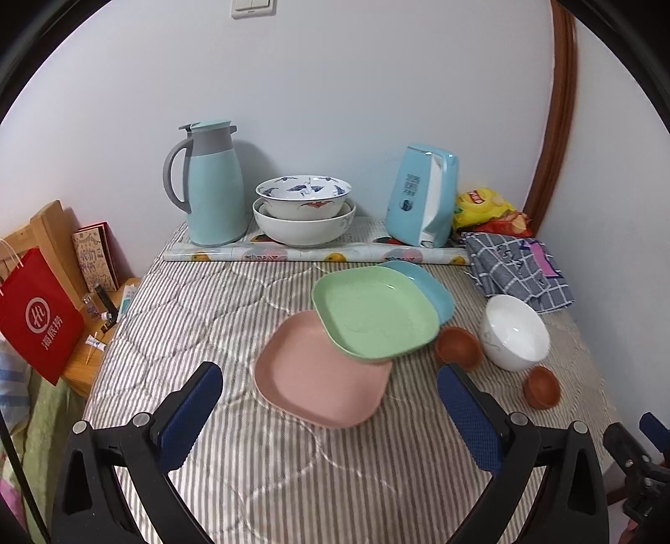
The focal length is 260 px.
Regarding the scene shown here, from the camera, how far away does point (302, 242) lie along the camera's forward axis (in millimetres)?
436

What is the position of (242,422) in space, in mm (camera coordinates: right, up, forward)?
(-96, -143, 243)

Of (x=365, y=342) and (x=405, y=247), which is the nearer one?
(x=365, y=342)

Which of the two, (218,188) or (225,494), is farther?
(218,188)

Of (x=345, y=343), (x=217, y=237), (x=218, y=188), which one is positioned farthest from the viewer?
(x=217, y=237)

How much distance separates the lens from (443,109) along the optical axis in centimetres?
44.1

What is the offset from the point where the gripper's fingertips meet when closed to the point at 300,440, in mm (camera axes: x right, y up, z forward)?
(-31, -121, 105)

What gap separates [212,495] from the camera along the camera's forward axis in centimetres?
17.5

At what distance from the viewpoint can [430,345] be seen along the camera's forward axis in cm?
33.8

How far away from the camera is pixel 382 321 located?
1.054 ft

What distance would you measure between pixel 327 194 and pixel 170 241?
0.361 metres

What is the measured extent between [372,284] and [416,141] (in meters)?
0.389

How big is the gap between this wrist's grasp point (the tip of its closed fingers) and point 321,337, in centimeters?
19.8

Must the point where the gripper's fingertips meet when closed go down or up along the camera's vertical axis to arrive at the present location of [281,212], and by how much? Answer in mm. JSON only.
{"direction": "up", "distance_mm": 168}

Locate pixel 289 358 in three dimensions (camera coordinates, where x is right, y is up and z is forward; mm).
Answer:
(-50, -82, 305)

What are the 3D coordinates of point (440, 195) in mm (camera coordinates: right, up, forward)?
(184, 160, 385)

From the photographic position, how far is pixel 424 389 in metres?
0.286

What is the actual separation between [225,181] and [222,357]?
0.310 meters

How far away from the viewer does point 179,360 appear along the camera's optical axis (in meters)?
0.288

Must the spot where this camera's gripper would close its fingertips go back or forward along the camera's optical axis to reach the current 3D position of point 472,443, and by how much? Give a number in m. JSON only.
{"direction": "back", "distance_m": 0.058}

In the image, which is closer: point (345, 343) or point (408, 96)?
point (345, 343)

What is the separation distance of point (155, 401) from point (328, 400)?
0.703 ft

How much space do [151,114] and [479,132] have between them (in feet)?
2.591

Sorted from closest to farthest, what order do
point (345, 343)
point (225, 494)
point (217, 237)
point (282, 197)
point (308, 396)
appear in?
1. point (225, 494)
2. point (308, 396)
3. point (345, 343)
4. point (217, 237)
5. point (282, 197)

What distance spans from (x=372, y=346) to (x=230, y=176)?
381mm

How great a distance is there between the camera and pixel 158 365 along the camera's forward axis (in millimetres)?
277

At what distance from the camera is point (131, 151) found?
0.418m
